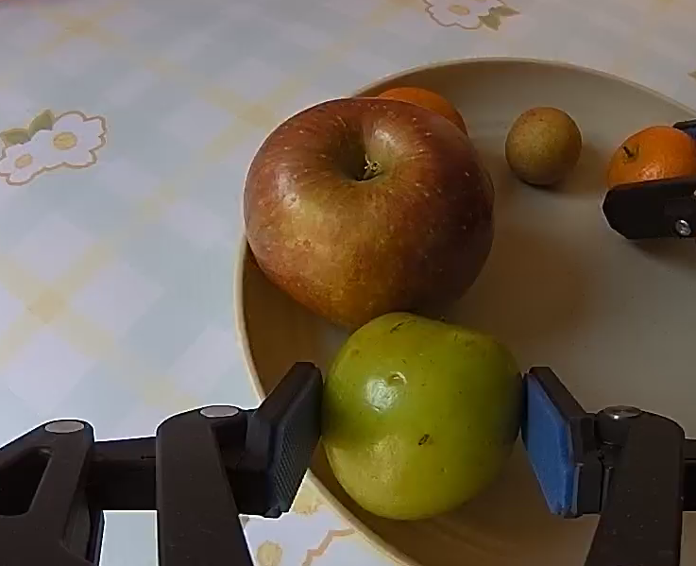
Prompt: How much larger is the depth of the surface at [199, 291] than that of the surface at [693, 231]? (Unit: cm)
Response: 3.6 centimetres

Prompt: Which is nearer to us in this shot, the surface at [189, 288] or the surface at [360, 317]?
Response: the surface at [360, 317]

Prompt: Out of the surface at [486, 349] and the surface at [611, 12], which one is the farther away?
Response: the surface at [611, 12]

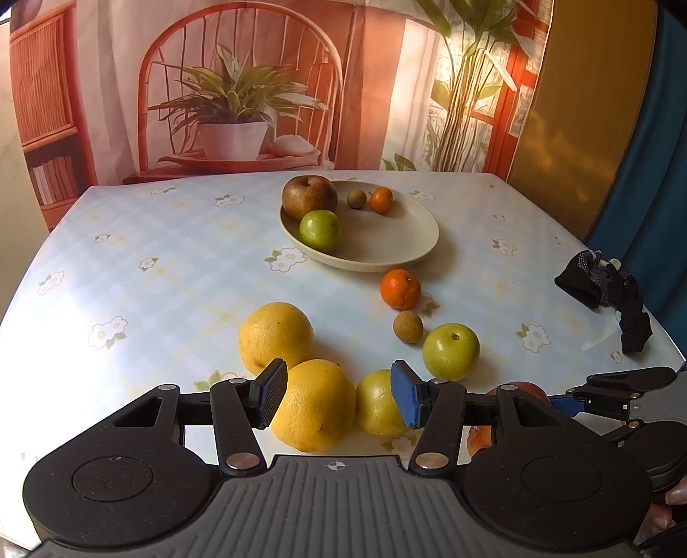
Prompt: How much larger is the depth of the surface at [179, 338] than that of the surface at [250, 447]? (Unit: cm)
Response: 19.3 centimetres

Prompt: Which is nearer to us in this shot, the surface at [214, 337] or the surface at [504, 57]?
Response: the surface at [214, 337]

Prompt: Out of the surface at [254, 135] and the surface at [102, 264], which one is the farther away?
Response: the surface at [254, 135]

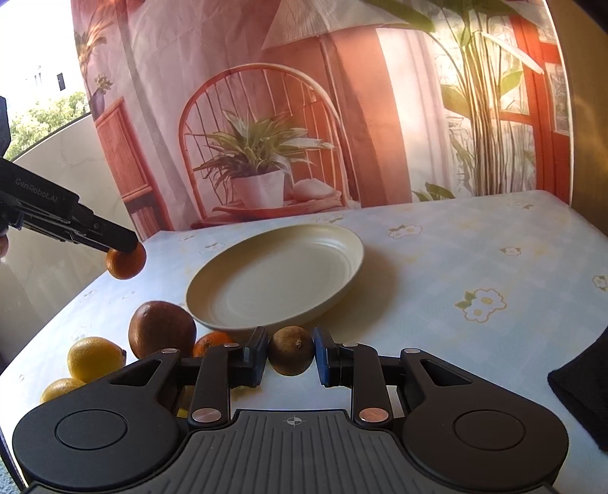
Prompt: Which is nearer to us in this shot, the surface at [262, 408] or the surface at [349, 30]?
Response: the surface at [262, 408]

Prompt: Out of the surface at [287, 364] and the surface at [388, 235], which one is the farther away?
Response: the surface at [388, 235]

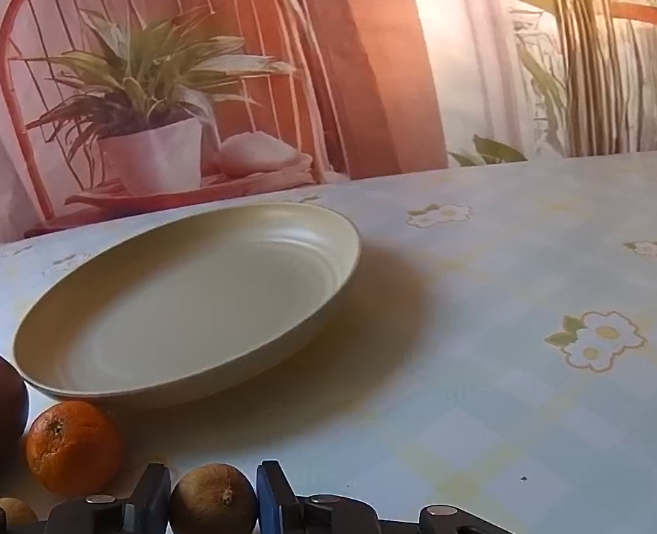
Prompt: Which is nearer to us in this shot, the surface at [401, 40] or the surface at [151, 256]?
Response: the surface at [151, 256]

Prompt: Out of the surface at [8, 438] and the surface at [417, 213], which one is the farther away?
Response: the surface at [417, 213]

